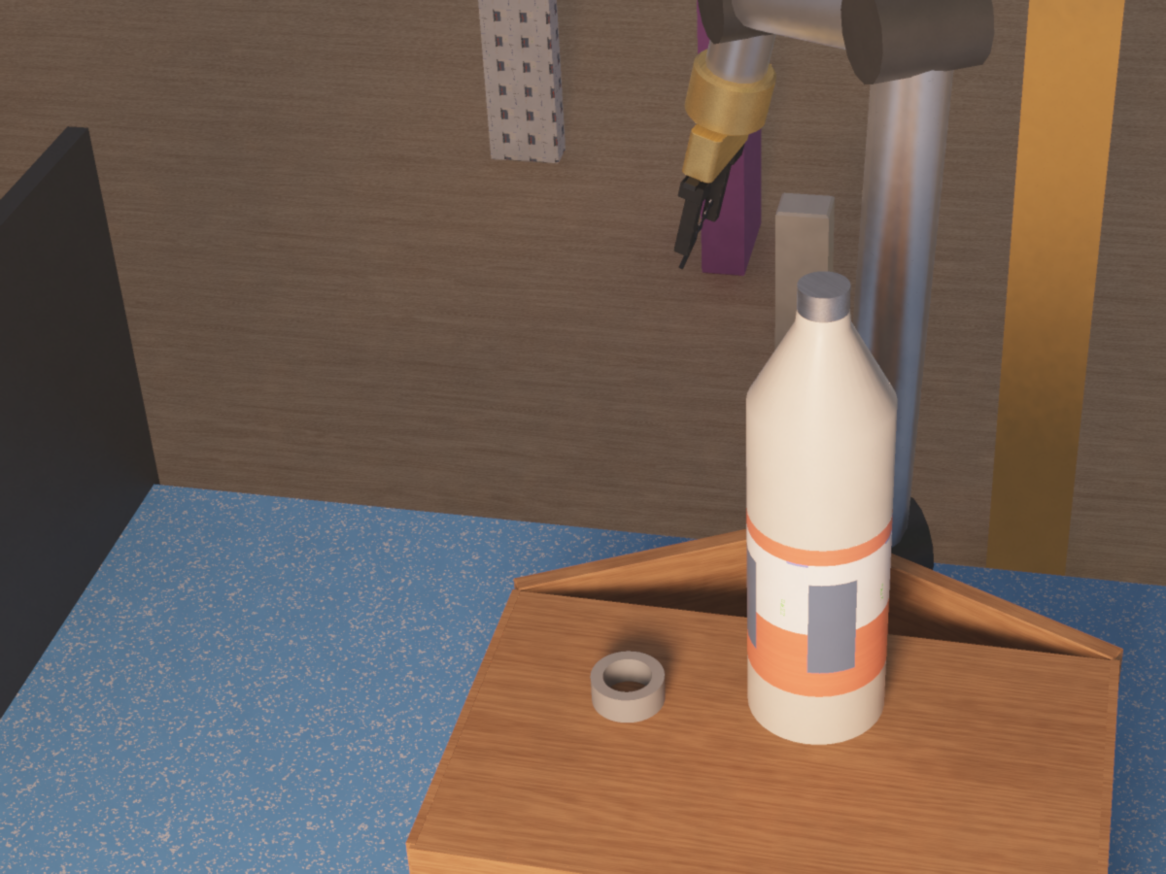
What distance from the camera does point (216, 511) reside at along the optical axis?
2041mm

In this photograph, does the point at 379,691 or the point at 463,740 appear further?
the point at 379,691

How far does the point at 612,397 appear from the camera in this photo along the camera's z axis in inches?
151.02

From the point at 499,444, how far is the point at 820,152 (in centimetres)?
122.8

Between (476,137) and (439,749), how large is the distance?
3090 mm

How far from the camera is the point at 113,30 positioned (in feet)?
17.305

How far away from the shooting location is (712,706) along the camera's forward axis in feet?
4.517

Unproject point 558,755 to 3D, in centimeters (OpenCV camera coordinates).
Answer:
(-1.6, 20.1, 134.7)

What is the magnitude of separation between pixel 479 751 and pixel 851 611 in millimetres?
256

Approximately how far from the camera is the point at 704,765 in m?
1.333

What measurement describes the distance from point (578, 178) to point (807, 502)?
3.345m

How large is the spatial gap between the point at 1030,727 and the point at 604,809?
27.6 cm

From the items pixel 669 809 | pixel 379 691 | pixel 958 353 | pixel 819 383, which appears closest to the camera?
pixel 819 383

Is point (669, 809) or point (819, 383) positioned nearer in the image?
point (819, 383)

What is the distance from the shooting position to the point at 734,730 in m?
1.357

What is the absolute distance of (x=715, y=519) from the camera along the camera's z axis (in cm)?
352.7

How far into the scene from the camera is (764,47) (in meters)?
1.814

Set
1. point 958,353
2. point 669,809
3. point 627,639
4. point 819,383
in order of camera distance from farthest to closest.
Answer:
point 958,353 > point 627,639 > point 669,809 > point 819,383

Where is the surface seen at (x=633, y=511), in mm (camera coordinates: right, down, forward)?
(83, 124, 3555)

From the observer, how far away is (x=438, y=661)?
1.846 m

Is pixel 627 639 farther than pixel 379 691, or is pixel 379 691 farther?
pixel 379 691

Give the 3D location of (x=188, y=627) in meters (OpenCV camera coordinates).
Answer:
(-0.352, 0.170, 1.900)

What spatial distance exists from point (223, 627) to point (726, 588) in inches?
22.02
